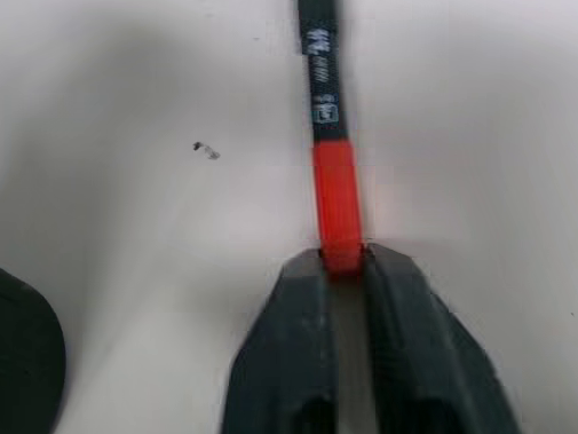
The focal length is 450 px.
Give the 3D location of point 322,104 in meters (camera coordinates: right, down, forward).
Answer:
(0.008, -0.027, 0.109)

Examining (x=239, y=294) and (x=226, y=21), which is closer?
(x=239, y=294)

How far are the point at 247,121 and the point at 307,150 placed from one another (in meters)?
0.020

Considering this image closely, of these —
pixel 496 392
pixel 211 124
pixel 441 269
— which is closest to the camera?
pixel 496 392

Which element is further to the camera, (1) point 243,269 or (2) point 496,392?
(1) point 243,269

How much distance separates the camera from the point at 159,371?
0.312ft

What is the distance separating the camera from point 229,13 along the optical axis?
0.138m

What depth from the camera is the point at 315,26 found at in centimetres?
11.7

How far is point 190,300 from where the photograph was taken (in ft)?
0.330

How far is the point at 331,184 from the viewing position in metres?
0.101

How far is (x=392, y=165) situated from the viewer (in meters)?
0.102

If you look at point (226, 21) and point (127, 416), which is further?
point (226, 21)

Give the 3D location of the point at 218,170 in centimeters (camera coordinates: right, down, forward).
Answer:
(-1.8, -1.2, 11.4)

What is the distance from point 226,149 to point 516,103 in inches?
2.81

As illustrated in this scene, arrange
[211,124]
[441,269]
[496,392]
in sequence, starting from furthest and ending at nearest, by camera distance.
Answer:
[211,124], [441,269], [496,392]

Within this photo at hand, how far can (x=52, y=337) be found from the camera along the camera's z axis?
103 millimetres

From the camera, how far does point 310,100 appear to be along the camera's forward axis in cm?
11.1

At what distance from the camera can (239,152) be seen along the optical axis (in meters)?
0.115

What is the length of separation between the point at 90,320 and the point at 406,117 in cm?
8.8

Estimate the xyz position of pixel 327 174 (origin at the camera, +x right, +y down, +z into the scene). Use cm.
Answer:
(0.9, -1.0, 10.2)

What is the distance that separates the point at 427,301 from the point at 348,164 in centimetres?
4.0

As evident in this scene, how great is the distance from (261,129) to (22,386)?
77 millimetres
